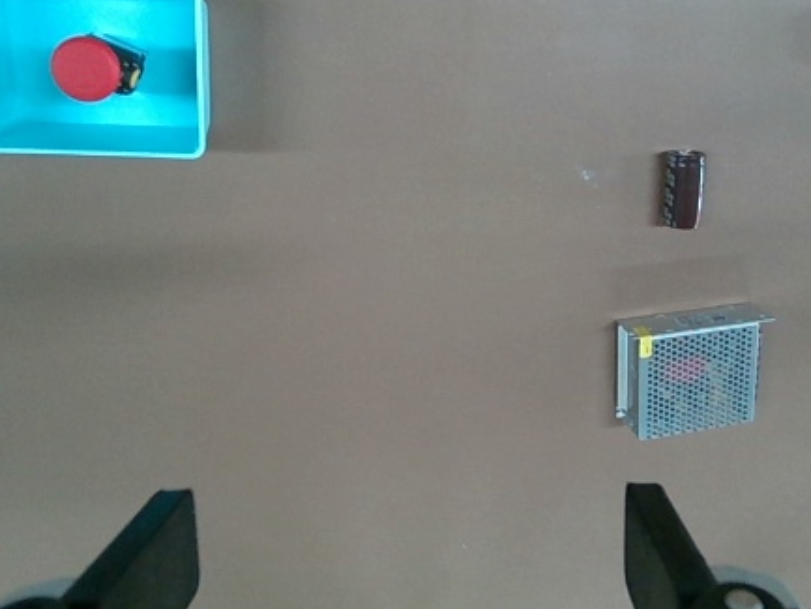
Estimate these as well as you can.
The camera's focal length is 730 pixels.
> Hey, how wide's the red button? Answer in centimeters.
3.9
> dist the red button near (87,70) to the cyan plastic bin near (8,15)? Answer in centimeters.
10.6
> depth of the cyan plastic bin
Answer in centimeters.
48.1
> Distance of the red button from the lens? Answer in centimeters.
43.0
